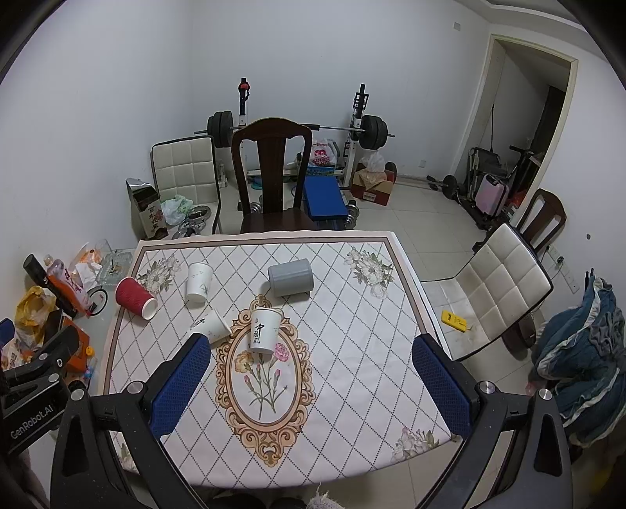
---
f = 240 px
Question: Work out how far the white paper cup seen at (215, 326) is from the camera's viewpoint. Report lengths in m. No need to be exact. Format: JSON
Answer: {"answer_m": 0.48}

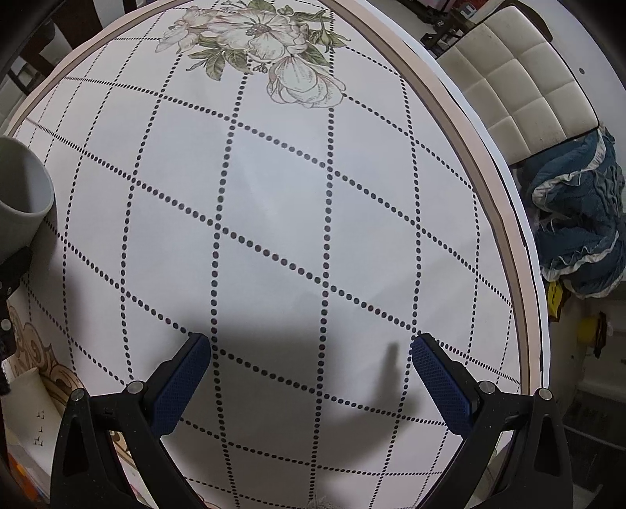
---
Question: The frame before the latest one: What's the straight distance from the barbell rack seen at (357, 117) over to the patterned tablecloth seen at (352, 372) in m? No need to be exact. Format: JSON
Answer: {"answer_m": 2.03}

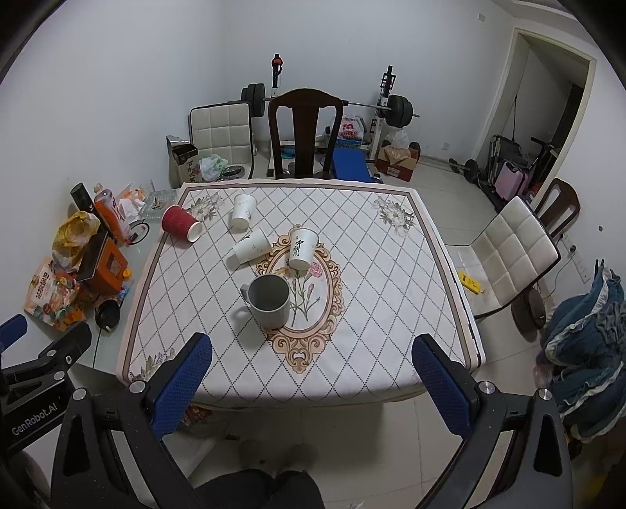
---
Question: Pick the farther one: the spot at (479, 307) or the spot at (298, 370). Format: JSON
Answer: {"answer": "spot at (479, 307)"}

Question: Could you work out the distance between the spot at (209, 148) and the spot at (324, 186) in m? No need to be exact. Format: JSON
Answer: {"answer_m": 0.99}

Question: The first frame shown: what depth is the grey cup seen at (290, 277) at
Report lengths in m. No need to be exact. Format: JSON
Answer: {"answer_m": 0.57}

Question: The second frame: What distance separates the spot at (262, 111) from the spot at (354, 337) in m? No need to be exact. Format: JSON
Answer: {"answer_m": 0.14}

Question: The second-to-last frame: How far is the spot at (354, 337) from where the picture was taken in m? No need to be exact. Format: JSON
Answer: {"answer_m": 0.13}

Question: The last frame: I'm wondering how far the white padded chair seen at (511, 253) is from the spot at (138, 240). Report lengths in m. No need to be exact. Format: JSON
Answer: {"answer_m": 1.53}

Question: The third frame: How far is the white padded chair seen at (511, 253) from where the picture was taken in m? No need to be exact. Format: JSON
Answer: {"answer_m": 0.85}

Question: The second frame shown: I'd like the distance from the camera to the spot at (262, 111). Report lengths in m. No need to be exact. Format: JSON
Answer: {"answer_m": 0.12}

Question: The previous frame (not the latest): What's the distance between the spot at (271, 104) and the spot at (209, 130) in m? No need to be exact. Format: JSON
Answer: {"answer_m": 0.04}

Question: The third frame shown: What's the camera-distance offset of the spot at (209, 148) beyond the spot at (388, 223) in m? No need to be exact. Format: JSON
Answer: {"answer_m": 0.60}

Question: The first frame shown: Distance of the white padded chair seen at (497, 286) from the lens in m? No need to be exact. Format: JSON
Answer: {"answer_m": 0.85}

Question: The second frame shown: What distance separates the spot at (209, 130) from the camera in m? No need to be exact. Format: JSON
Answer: {"answer_m": 0.11}

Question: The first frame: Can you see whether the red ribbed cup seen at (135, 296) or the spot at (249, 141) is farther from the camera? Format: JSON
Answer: {"answer": "spot at (249, 141)"}

